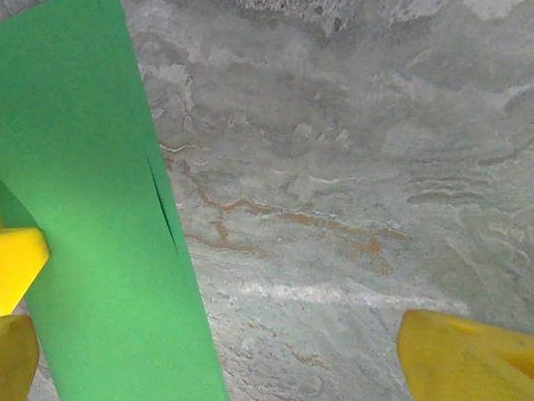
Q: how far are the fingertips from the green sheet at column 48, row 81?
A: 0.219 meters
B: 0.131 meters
B

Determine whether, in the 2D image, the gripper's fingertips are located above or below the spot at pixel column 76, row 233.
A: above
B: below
B

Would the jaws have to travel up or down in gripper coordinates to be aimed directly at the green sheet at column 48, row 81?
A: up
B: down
A

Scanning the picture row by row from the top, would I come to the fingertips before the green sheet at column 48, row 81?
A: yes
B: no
B

